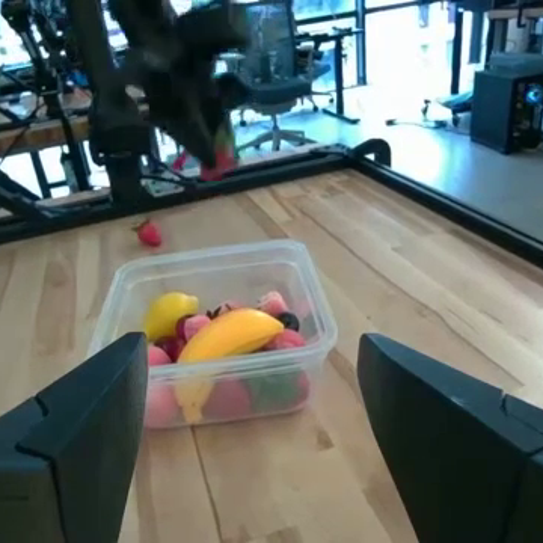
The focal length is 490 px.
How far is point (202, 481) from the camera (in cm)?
30.5
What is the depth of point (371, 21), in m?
3.844
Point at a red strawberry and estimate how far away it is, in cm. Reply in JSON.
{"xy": [227, 406], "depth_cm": 33.4}
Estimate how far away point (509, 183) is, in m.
2.561
